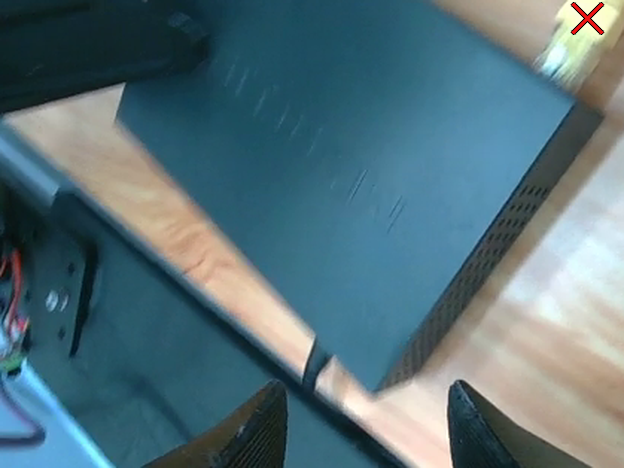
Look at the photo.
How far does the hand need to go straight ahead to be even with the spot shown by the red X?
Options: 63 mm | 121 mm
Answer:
63 mm
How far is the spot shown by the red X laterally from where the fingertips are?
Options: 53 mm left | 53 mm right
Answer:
53 mm right
